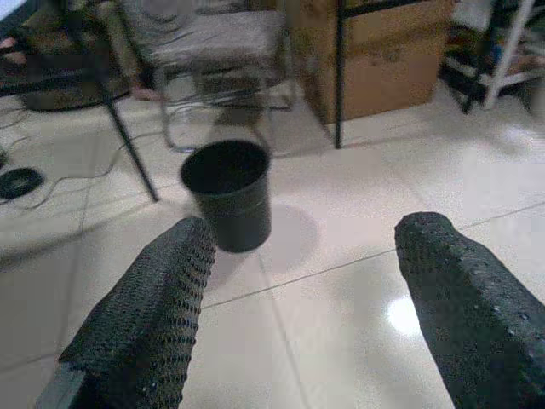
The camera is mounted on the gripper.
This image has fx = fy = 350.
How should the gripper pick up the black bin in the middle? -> Grip it gently by the rim or sides and keep it upright so it doesn't tip over.
distance camera the surface at 152,319
I need it in centimetres. -> 6.2
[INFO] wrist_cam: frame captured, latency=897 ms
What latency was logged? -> 897 ms
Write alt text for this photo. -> A gripper's two textured fingers point towards a black bin on a pale tiled floor.
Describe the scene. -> Two dark, textured gripper fingers reach over a shiny, pale tiled floor towards a black bin. Behind it are a metal-framed chair, a large cardboard box and dark table legs. Cables lie on the floor at the left, and a shelf with assorted items stands at the upper right.
From the camera's point of view, which is nearer: the surface at 500,48 or the bin @ 227,194? -> bin @ 227,194
